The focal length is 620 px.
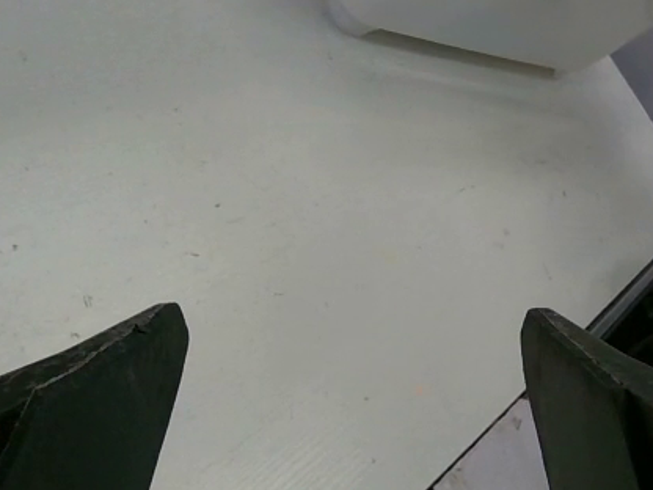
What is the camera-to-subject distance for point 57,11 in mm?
390

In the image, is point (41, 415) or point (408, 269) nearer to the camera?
point (41, 415)

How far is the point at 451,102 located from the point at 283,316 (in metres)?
0.264

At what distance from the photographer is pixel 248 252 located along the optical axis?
1.282 ft

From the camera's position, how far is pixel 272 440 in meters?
0.353

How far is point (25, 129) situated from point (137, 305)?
11.6cm

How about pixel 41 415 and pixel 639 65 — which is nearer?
pixel 41 415

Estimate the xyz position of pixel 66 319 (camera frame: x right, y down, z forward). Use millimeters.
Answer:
(-134, 39, 328)

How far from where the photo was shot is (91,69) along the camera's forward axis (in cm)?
38.6

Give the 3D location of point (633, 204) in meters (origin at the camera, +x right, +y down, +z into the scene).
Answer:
(0.319, -0.042, 0.617)

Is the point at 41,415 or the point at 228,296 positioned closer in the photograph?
the point at 41,415

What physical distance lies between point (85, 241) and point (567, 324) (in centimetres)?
28.8

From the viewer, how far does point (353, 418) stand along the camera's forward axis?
0.382 meters

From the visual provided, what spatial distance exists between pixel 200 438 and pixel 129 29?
0.262 m

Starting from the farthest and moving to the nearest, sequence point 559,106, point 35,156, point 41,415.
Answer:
point 559,106 → point 35,156 → point 41,415

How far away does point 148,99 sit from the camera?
39.7 cm

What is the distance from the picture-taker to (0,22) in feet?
1.214

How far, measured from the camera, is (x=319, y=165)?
442 millimetres

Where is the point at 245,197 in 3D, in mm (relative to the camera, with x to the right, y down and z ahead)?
(-52, -31, 404)

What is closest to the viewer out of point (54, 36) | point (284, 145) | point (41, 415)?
point (41, 415)

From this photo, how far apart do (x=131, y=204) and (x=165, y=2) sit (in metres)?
0.156

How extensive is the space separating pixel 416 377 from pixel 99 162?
24.1 cm

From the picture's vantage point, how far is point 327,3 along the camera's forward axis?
505mm
